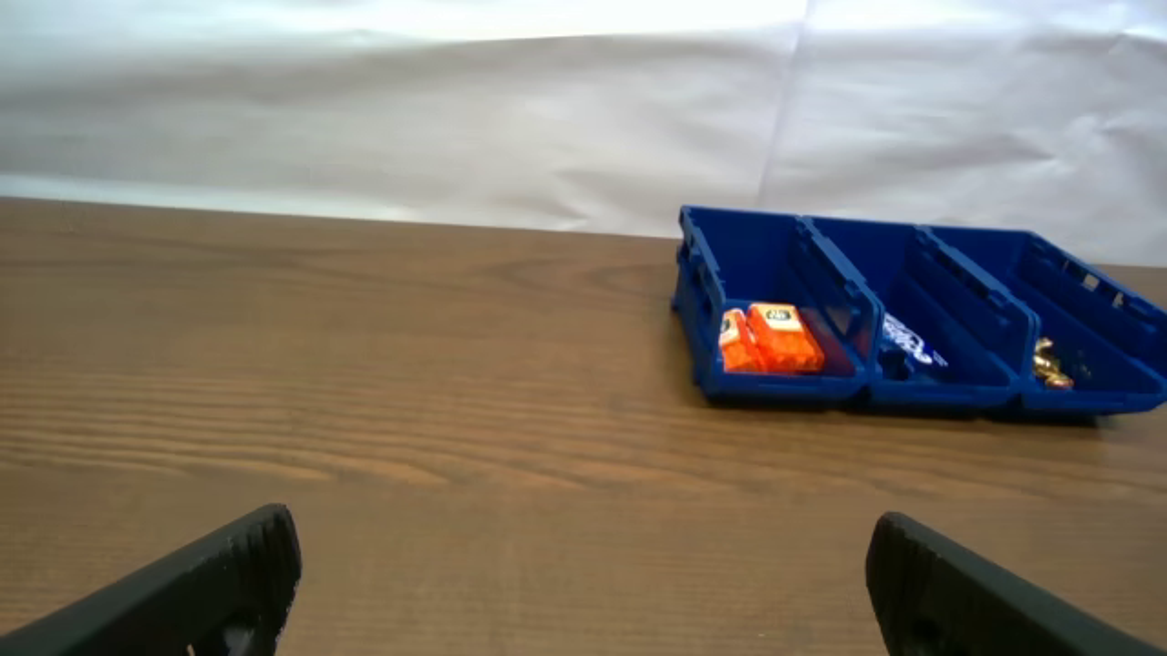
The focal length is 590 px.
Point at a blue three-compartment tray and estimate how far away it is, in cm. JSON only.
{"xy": [987, 290], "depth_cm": 38.7}
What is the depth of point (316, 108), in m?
0.54
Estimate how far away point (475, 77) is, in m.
0.52
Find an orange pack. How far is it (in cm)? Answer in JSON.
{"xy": [788, 347], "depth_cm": 38.9}
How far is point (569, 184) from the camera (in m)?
0.58
